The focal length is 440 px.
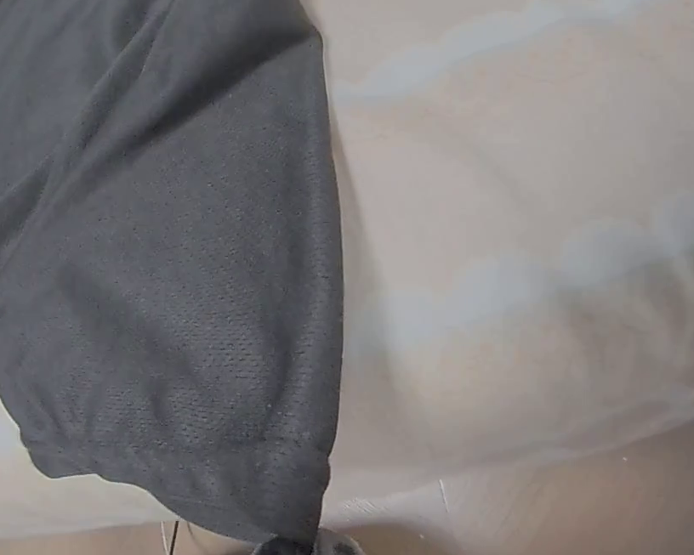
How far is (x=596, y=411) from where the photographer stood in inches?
4.92

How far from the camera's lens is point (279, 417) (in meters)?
0.099

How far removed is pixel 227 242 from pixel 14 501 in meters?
0.166

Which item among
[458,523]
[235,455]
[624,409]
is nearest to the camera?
[235,455]

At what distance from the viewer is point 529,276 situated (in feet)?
0.369

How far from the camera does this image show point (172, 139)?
0.138 metres

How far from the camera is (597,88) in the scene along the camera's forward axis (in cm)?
11.6

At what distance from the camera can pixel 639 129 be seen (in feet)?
0.363

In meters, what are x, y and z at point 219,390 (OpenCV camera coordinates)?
(-0.031, 0.028, 0.103)

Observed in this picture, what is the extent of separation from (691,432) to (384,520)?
1.204 ft

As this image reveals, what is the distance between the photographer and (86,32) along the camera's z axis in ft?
0.627

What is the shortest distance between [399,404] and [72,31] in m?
0.250

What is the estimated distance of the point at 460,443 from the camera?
0.429 ft

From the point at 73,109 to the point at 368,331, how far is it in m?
0.173

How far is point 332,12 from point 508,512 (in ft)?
1.618

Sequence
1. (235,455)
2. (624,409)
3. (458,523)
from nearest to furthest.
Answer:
(235,455)
(624,409)
(458,523)

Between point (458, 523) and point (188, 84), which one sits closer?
point (188, 84)

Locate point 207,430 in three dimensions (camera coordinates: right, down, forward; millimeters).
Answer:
(-34, 38, 102)

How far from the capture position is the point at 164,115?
139 millimetres

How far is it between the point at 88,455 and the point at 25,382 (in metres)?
0.040

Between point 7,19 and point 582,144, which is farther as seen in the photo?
point 7,19

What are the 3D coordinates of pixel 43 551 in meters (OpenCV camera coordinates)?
(-0.521, 0.475, 0.572)

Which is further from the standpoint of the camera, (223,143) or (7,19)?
(7,19)
